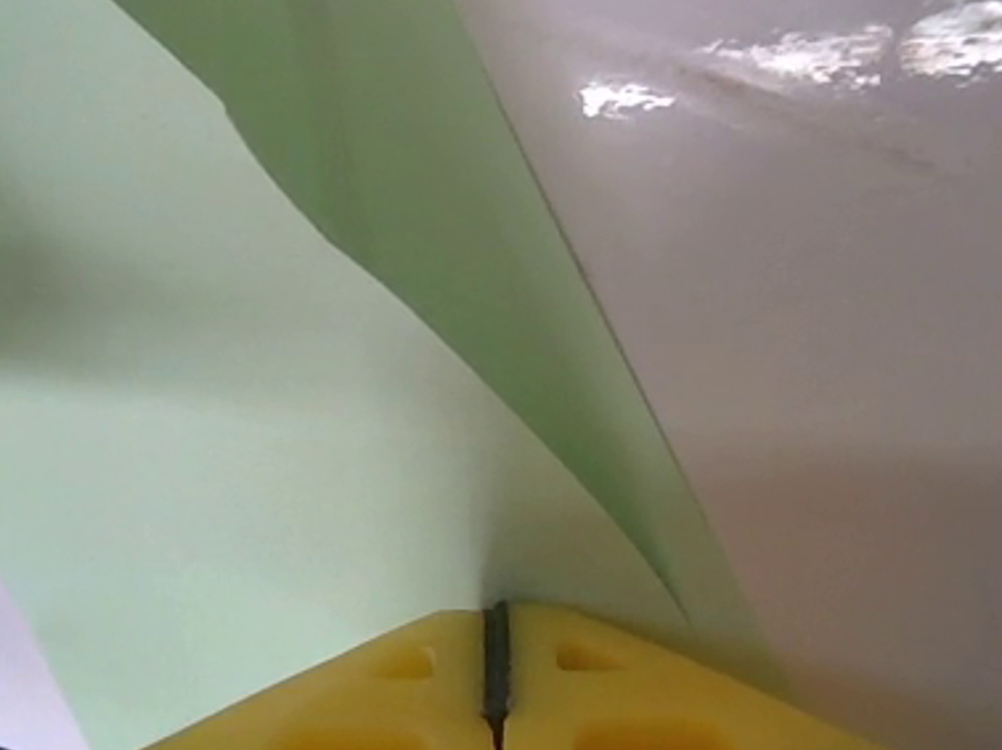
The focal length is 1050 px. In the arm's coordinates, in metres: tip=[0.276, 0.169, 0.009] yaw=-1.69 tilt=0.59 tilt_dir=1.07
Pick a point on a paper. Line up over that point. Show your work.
Paper: pixel (221, 467)
Spot straight below the gripper: (511, 656)
Error right in the image ≈ -0.035 m
Error up in the image ≈ 0.011 m
Image right, in the arm's axes = (cos(yaw), sin(yaw)) = (cos(-1.69), sin(-1.69)) = (-0.119, -0.993)
Image up, in the arm's axes = (-sin(yaw), cos(yaw)) = (0.993, -0.119)
Move = error right × image right + error up × image up = -0.035 × (-0.119, -0.993) + 0.011 × (0.993, -0.119) = (0.015, 0.033) m
Target = tip + move = (0.276, 0.169) + (0.015, 0.033) = (0.291, 0.202) m
Distance to move = √(0.015² + 0.033²) = 0.036 m
Lined up before moving (within 0.02 m)? 0.036 ≥ 0.02, so no
